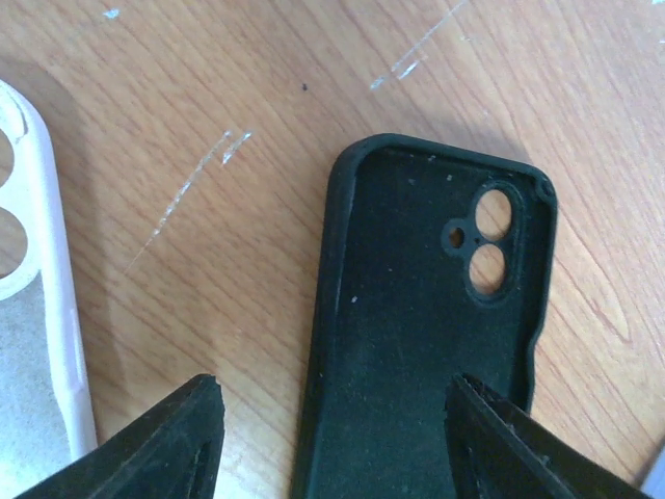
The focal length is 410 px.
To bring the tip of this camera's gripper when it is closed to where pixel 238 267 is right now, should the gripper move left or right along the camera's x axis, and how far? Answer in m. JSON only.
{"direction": "left", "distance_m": 0.025}

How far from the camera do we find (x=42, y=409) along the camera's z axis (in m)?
0.085

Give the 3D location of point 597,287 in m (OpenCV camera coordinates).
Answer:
(0.104, 0.014, 0.155)

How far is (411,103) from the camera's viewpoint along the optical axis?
11.8 cm

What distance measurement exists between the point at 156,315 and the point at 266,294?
0.090 feet

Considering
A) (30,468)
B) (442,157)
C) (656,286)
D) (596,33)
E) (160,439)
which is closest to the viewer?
(160,439)

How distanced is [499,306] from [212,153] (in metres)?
0.100

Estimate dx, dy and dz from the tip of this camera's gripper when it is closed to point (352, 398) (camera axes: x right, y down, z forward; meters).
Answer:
(0.005, 0.007, 0.021)

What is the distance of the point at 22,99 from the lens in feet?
0.257

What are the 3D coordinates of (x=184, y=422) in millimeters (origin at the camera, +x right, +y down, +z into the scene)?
(-26, 31, 72)

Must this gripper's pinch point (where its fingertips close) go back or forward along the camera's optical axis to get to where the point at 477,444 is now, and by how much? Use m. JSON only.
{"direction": "back", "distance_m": 0.020}

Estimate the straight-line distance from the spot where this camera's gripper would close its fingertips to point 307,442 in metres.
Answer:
0.026

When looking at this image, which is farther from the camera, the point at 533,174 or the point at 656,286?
the point at 656,286

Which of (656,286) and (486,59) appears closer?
(486,59)

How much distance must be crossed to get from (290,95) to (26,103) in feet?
0.187

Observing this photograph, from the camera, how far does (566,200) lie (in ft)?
0.474

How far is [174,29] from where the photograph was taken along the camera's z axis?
0.307ft

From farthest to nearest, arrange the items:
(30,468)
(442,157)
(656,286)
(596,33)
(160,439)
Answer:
(656,286)
(596,33)
(442,157)
(30,468)
(160,439)

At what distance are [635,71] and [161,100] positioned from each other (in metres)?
0.167

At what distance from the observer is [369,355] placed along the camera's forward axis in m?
0.117

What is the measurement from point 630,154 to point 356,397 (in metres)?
0.139

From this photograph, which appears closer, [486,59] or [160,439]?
[160,439]

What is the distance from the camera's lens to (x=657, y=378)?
0.174 m

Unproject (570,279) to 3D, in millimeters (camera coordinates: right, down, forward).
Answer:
(90, 10, 149)

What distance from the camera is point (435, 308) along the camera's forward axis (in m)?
0.125

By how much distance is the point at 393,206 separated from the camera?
0.378ft
